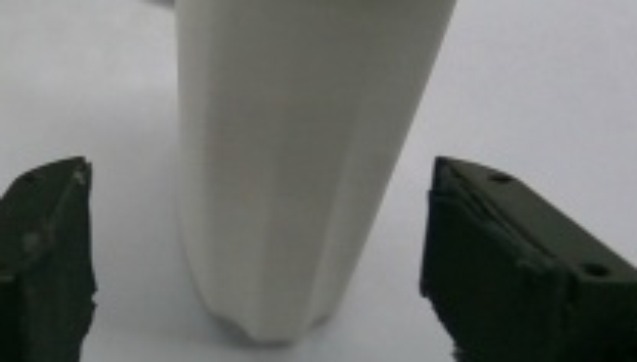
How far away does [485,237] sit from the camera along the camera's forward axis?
0.287 ft

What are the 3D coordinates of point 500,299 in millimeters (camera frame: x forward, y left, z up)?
(85, -21, -14)

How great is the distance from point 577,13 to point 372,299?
161 mm

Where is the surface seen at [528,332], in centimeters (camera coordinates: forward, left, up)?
(8.0, -2.3, -1.7)

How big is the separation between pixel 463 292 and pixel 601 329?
2.1 centimetres

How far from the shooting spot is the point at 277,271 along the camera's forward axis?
0.167 m

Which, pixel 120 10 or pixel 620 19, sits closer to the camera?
pixel 120 10

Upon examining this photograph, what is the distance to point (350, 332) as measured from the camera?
208 millimetres

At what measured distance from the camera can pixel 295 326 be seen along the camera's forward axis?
0.193 m

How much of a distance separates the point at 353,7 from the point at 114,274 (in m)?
0.137

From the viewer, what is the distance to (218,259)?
17.4cm

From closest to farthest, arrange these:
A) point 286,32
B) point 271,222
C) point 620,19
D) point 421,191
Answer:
point 286,32 → point 271,222 → point 421,191 → point 620,19

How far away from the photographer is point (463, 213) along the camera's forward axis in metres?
0.092

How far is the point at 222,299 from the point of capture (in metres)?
0.189

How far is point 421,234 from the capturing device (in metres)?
0.230

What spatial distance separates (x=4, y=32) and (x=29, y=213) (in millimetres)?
210

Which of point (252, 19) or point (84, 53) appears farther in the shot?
point (84, 53)

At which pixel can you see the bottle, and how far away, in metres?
(329, 62), 0.112 metres
